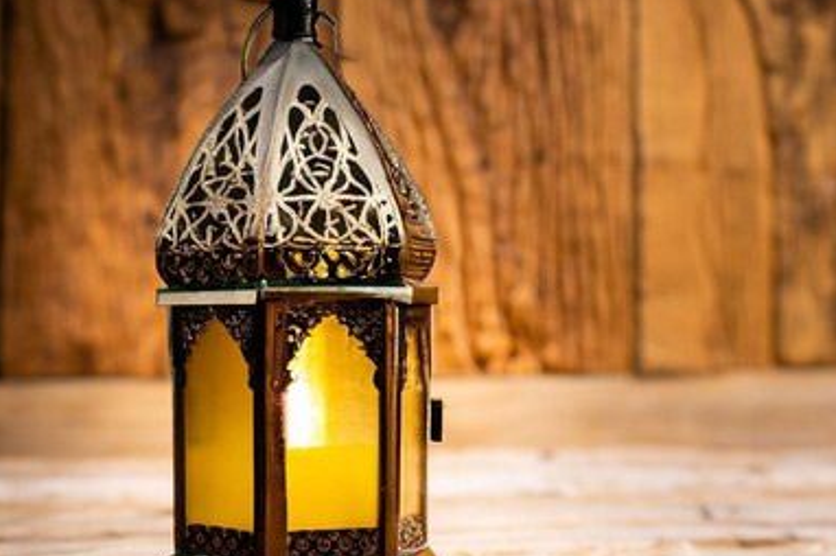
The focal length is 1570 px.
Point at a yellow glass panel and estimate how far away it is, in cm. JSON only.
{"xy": [217, 434], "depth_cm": 58.2}
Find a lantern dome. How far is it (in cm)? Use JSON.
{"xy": [294, 176], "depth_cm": 56.7}
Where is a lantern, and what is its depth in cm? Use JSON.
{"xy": [296, 336], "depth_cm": 56.1}
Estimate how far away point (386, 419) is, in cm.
56.8
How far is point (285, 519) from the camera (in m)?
0.56
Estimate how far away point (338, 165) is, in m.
0.57
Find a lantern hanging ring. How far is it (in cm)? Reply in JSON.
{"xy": [270, 12], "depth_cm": 63.6}
